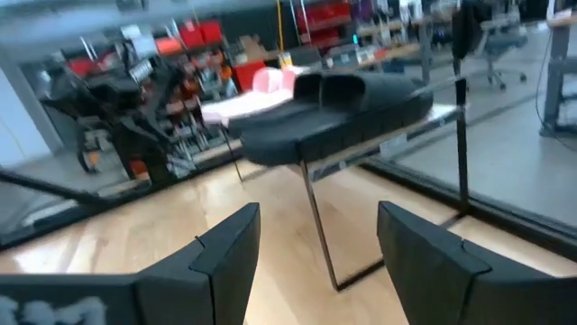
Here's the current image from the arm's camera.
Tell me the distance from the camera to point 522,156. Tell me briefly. The camera depth at point 522,156 is 2000 millimeters.
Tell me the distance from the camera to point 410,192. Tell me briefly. The camera depth at point 410,192 is 445 millimeters.
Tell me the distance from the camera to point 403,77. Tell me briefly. The camera depth at point 403,77 is 304 millimeters.
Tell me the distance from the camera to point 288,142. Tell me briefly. The camera depth at point 288,142 is 255 millimeters.
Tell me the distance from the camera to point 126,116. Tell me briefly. The camera depth at point 126,116 is 534 millimeters.
